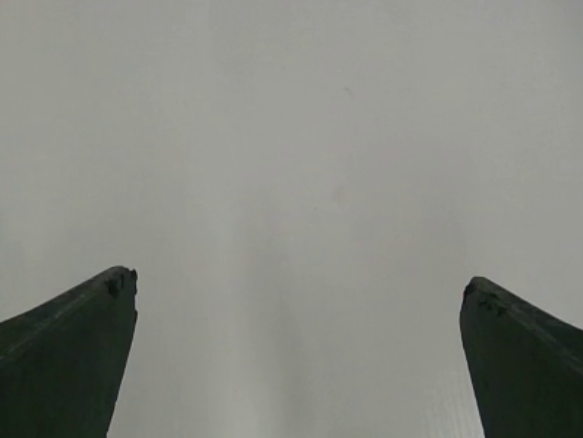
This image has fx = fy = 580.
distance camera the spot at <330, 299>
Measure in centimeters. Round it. I'd estimate 39 centimeters.
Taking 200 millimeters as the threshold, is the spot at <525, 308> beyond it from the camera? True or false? False
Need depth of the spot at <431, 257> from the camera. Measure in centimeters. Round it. Close to 40 centimeters.
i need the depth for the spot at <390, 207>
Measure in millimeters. It's 414 millimeters away.
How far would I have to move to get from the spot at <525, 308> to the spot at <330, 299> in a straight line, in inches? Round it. My estimate is 11 inches.
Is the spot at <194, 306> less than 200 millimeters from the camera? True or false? False
